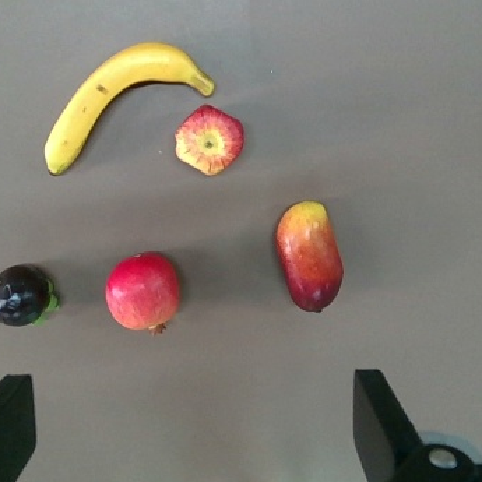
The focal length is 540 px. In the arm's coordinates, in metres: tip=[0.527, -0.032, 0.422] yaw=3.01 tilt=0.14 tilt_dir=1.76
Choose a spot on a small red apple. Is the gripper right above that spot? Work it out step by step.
Small red apple: at (210, 140)
Going straight down, the gripper lands at: (204, 161)
Error right in the image ~ 0.005 m
Error up in the image ~ 0.020 m
Image right, in the arm's axes = (cos(yaw), sin(yaw)) = (cos(3.01), sin(3.01)) = (-0.991, 0.131)
Image up, in the arm's axes = (-sin(yaw), cos(yaw)) = (-0.131, -0.991)
Move = error right * image right + error up * image up = 0.005 * (-0.991, 0.131) + 0.020 * (-0.131, -0.991) = (-0.008, -0.019) m
New position = tip + move = (0.527, -0.032) + (-0.008, -0.019) = (0.519, -0.051) m
Length of the move = sqrt((-0.008)**2 + (-0.019)**2) = 0.021 m
Lined up (within 0.02 m)? 0.021 >= 0.02, so no
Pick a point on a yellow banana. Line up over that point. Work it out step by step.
Yellow banana: at (98, 94)
Going straight down, the gripper lands at: (204, 161)
Error right in the image ~ -0.102 m
Error up in the image ~ 0.064 m
Image right, in the arm's axes = (cos(yaw), sin(yaw)) = (cos(3.01), sin(3.01)) = (-0.991, 0.131)
Image up, in the arm's axes = (-sin(yaw), cos(yaw)) = (-0.131, -0.991)
Move = error right * image right + error up * image up = -0.102 * (-0.991, 0.131) + 0.064 * (-0.131, -0.991) = (0.093, -0.077) m
New position = tip + move = (0.527, -0.032) + (0.093, -0.077) = (0.620, -0.109) m
Length of the move = sqrt(0.093**2 + (-0.077)**2) = 0.121 m
Already lined up (within 0.02 m)? 0.121 >= 0.02, so no
